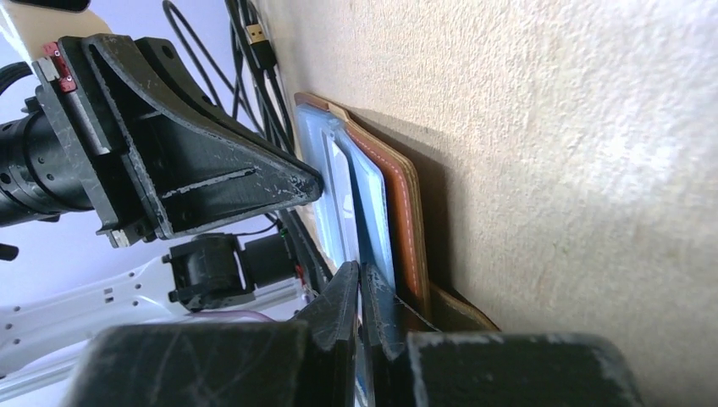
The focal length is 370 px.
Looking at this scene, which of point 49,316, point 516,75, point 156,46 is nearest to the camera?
point 516,75

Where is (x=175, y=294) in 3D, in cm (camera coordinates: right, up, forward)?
(-21.1, -9.5, 40.6)

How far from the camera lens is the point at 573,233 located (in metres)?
0.063

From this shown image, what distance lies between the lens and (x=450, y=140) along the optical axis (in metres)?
0.090

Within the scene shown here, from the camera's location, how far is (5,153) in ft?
0.606

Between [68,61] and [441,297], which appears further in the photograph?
[68,61]

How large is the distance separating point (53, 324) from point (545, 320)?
49.3 centimetres

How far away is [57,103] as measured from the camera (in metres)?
0.161

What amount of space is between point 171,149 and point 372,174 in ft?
0.421

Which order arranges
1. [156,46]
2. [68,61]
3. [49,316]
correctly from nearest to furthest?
1. [68,61]
2. [156,46]
3. [49,316]

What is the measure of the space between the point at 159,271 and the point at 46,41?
0.306m

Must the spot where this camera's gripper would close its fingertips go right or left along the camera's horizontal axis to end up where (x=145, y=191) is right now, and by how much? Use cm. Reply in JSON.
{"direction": "left", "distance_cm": 10.9}

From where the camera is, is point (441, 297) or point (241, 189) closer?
point (441, 297)

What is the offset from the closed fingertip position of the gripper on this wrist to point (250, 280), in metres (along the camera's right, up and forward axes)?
(-0.140, -0.061, 0.301)

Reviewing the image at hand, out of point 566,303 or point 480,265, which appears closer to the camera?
point 566,303

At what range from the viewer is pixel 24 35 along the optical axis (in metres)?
0.157

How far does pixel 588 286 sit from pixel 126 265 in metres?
0.802

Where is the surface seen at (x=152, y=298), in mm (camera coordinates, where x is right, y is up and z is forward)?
(-236, -99, 404)

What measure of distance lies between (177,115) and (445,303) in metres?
0.149

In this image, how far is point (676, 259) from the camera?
48 millimetres

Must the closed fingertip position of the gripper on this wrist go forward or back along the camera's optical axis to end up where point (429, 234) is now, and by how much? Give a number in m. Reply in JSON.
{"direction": "back", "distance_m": 0.031}

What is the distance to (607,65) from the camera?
49 millimetres

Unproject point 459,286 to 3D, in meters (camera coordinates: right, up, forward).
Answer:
(0.028, -0.023, 0.109)

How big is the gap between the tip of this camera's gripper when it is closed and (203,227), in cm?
9.4

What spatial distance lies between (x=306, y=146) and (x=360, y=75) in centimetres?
10.1

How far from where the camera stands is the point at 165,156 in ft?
0.619

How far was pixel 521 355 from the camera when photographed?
3.2cm
